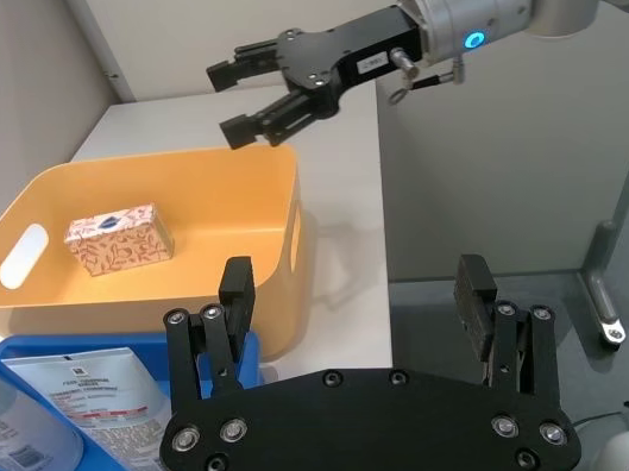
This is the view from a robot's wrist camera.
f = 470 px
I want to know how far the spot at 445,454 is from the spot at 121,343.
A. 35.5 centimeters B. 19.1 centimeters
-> A. 35.5 centimeters
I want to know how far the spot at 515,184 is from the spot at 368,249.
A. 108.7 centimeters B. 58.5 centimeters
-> B. 58.5 centimeters
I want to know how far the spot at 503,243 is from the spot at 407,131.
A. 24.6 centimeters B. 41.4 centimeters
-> B. 41.4 centimeters
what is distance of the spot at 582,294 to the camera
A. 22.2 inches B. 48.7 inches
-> B. 48.7 inches
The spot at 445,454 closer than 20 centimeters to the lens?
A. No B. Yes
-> B. Yes
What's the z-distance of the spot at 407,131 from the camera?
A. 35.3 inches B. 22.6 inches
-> A. 35.3 inches
